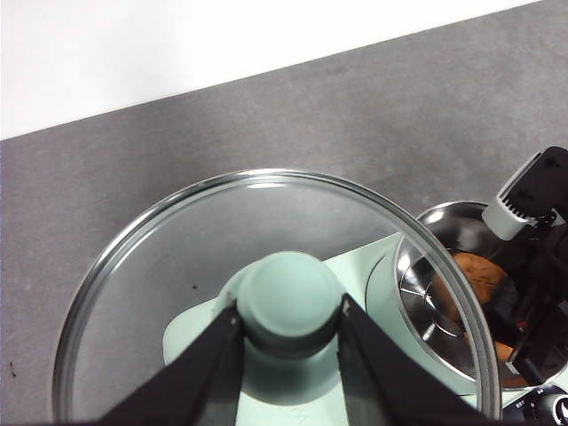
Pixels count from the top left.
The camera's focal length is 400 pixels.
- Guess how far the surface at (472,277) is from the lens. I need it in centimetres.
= 34.1
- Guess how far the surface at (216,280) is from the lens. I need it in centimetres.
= 43.7
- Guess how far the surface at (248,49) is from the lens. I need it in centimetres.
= 55.0
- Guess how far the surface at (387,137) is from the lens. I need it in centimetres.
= 56.9
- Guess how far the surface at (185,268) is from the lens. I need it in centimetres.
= 41.4
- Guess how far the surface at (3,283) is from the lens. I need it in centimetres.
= 42.2
